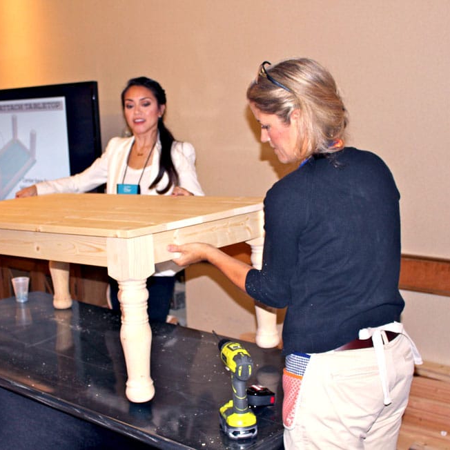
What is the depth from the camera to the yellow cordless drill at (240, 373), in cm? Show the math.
Edge pixels: (232, 340), (240, 439)
Physical span parallel to the image plane ≈ 24.9 cm
Apparent span = sqrt((240 - 232)^2 + (439 - 340)^2) = 99 px
Focal length ≈ 630 px
Distance from the camera = focal length * physical span / apparent span = 630 * 24.9 / 99 = 158.5 cm
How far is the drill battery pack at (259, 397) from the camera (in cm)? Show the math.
Edge pixels: (246, 396), (275, 396)
Physical span parallel to the image plane ≈ 7.9 cm
Apparent span = 275 - 246 = 29 px
Distance from the camera = focal length * physical span / apparent span = 630 * 7.9 / 29 = 171.6 cm
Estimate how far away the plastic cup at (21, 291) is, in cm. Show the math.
Edge pixels: (21, 276), (21, 303)
Physical span parallel to the image plane ≈ 12.9 cm
Apparent span = 303 - 276 = 27 px
Distance from the camera = focal length * physical span / apparent span = 630 * 12.9 / 27 = 301.0 cm
